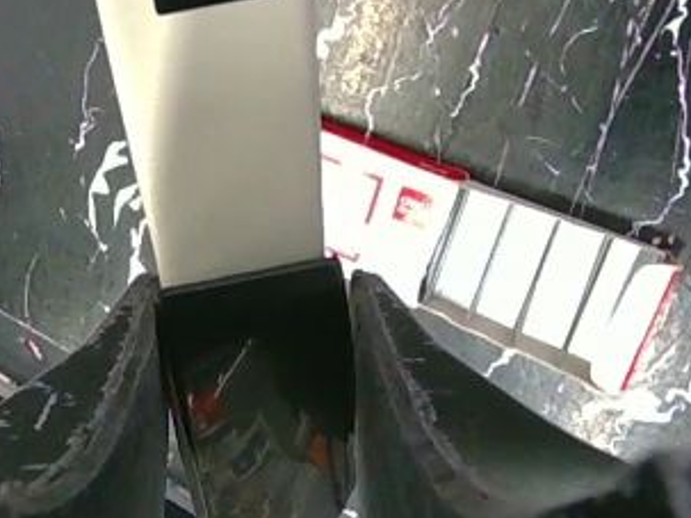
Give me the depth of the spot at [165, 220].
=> I'd estimate 11.8cm.
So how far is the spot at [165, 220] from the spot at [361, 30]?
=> I'd say 14.8cm.
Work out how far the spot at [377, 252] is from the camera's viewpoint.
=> The camera is 25.5cm from the spot at [377, 252].
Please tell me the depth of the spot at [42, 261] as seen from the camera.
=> The camera is 31.8cm from the spot at [42, 261].
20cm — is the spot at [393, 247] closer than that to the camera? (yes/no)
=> No.
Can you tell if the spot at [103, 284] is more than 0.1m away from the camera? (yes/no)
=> Yes.
